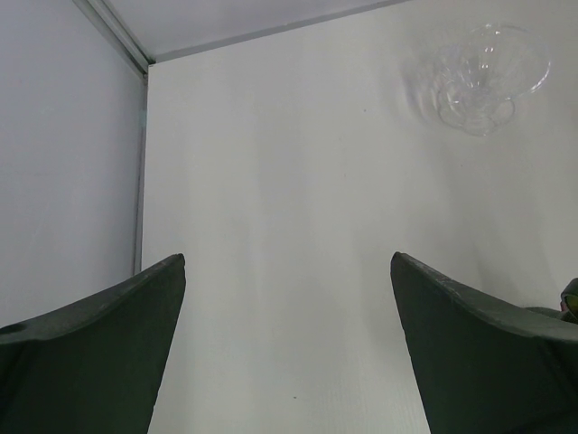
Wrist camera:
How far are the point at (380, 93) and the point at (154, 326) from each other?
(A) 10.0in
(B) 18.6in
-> (B) 18.6in
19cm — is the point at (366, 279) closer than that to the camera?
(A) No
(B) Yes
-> (A) No
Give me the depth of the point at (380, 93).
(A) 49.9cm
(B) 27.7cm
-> (A) 49.9cm
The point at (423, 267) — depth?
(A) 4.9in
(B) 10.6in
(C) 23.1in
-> (A) 4.9in
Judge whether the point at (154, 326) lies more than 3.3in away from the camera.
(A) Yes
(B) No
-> (A) Yes
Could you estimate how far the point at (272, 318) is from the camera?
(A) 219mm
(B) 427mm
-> (B) 427mm
